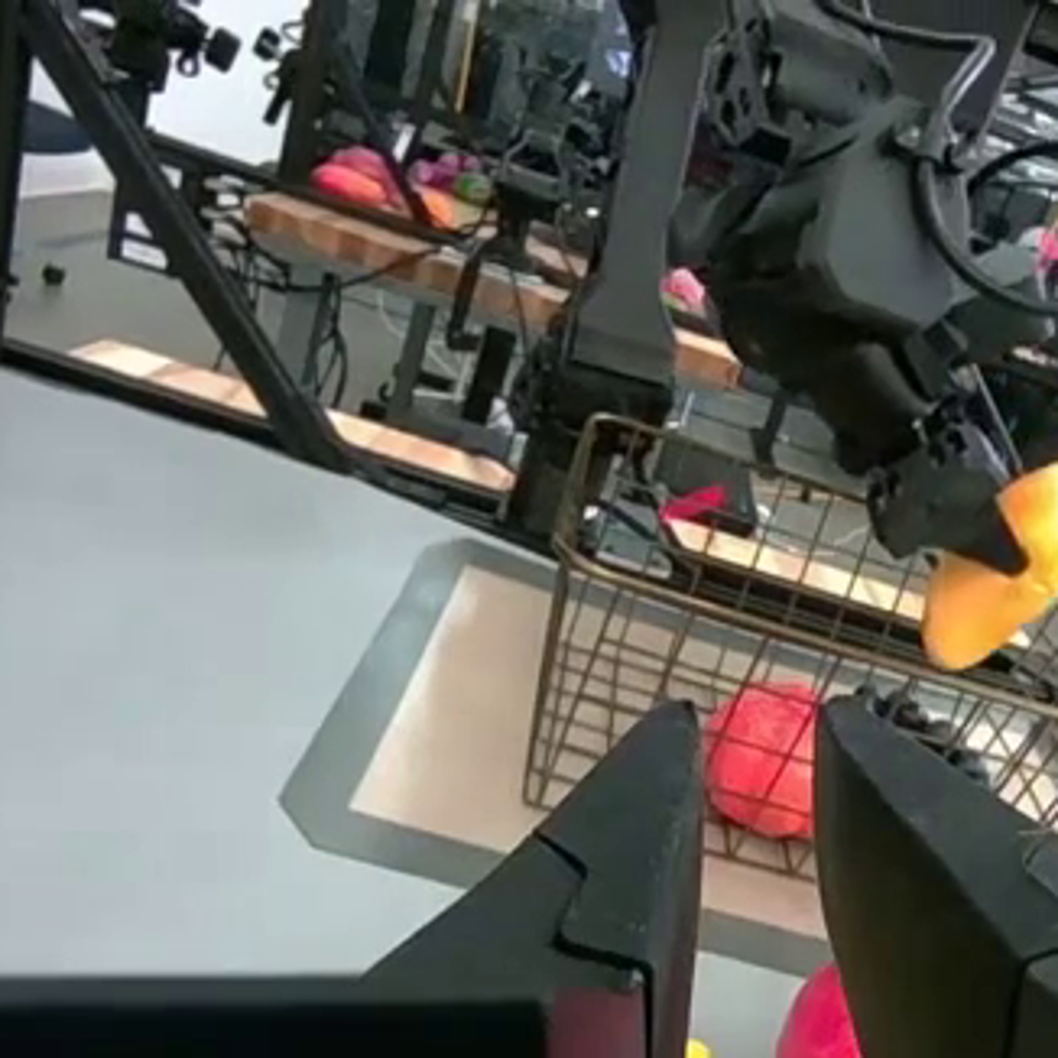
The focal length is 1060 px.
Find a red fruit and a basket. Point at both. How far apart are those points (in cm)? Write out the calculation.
Red fruit: pixel (761, 731), depth ≈ 44.8 cm
Basket: pixel (790, 598), depth ≈ 71.3 cm
Gap in the image plane ≈ 6.4 cm
Depth gap = 71.3 - 44.8 = 26.5 cm
Distance = √(gap in the image plane² + depth gap²) = √(6.4² + 26.5²) = 27.3 cm
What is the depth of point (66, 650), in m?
0.431
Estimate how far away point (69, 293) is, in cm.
341.6
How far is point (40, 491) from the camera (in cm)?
53.8
